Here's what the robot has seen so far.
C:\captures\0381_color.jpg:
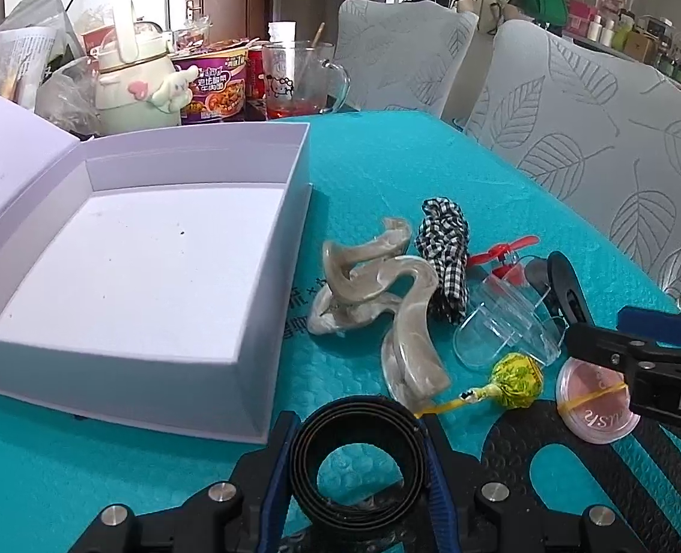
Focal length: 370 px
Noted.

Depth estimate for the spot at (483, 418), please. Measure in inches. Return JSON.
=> {"value_in": 6.1}
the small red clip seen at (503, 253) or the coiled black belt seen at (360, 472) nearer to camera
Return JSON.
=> {"value": "coiled black belt"}
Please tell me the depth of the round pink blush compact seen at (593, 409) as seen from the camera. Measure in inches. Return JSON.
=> {"value_in": 5.6}
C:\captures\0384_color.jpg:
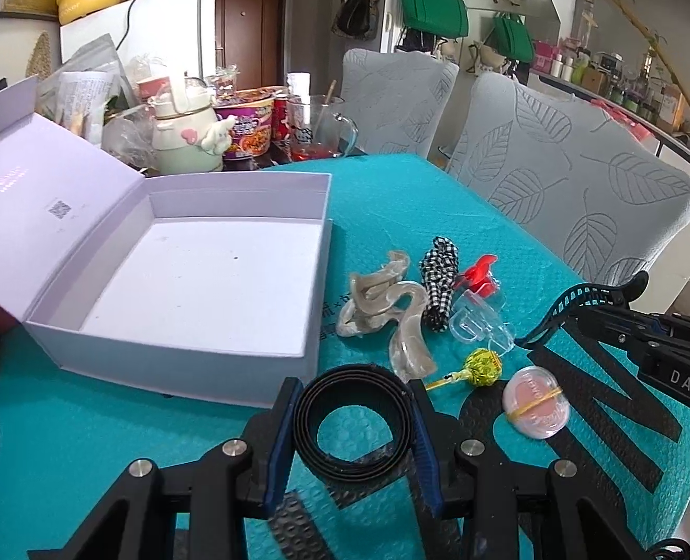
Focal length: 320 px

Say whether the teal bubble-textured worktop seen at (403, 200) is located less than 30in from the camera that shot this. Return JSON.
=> {"value": true}
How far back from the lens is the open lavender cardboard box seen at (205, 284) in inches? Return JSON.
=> {"value_in": 10.3}
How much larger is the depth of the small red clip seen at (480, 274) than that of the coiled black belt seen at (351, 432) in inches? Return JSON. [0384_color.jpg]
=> {"value_in": 2.8}
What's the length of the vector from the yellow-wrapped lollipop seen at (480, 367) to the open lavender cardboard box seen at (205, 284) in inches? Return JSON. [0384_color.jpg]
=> {"value_in": 9.0}
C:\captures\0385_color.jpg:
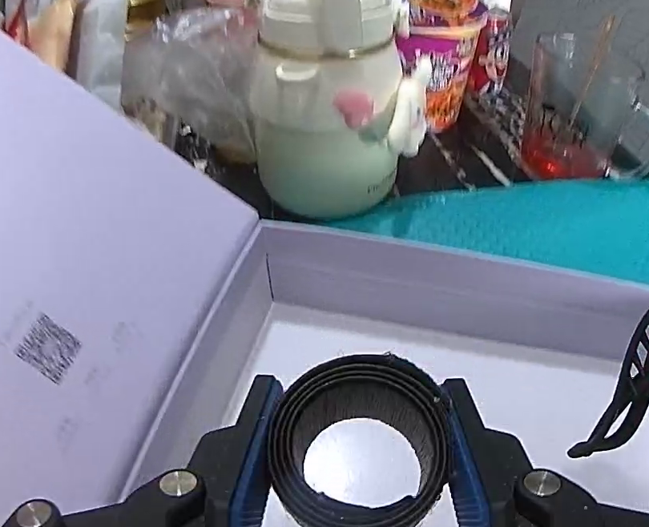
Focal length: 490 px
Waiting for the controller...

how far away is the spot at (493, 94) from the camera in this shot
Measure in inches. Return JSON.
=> {"value_in": 18.6}
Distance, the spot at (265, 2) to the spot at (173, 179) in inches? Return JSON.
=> {"value_in": 4.5}
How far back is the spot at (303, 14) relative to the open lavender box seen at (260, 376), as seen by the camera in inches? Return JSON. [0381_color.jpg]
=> {"value_in": 99.3}
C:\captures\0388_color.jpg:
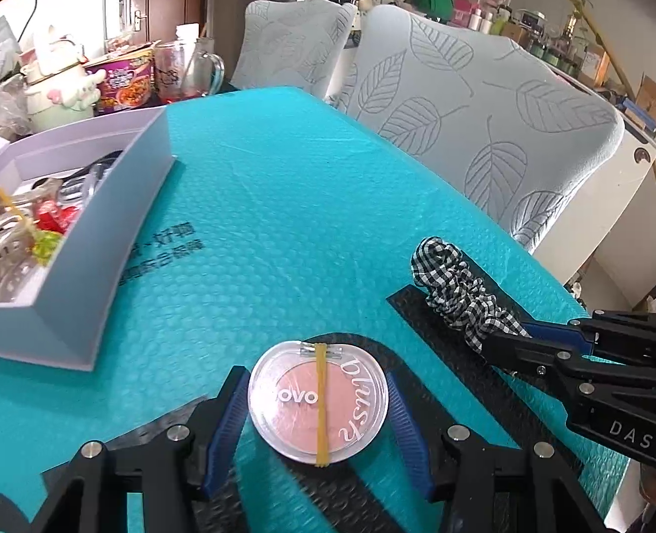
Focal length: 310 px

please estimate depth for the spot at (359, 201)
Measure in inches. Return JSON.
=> {"value_in": 9.5}
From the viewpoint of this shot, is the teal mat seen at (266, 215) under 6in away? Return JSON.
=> {"value": false}
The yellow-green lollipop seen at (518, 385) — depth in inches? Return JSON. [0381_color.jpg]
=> {"value_in": 5.8}
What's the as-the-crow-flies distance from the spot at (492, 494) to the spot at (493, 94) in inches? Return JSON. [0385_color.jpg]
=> {"value_in": 18.8}
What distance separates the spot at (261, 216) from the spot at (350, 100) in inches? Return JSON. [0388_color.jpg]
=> {"value_in": 14.5}
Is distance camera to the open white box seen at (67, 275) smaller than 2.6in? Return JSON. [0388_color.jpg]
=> {"value": false}
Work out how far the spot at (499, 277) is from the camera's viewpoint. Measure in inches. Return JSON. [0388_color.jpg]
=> {"value_in": 8.1}
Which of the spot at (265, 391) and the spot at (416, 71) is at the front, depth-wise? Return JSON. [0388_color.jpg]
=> {"value": "spot at (265, 391)"}
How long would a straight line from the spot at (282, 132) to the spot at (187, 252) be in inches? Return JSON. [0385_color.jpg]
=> {"value_in": 4.5}
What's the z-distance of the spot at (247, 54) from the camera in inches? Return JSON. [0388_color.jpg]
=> {"value_in": 29.2}
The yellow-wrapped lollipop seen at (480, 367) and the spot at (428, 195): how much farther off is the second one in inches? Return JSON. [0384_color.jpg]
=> {"value_in": 8.1}
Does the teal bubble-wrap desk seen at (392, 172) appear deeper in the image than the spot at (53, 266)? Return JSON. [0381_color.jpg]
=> {"value": true}
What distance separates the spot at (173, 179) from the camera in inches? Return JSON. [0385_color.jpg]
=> {"value_in": 8.3}
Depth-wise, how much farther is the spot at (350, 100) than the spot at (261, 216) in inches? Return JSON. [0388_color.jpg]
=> {"value_in": 10.1}
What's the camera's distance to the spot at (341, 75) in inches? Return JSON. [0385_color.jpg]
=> {"value_in": 9.9}
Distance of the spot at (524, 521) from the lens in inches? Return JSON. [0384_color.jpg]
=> {"value_in": 5.0}
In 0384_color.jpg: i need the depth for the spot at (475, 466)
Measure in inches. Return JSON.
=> {"value_in": 2.6}
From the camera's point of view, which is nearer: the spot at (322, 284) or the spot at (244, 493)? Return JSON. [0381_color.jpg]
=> {"value": "spot at (244, 493)"}
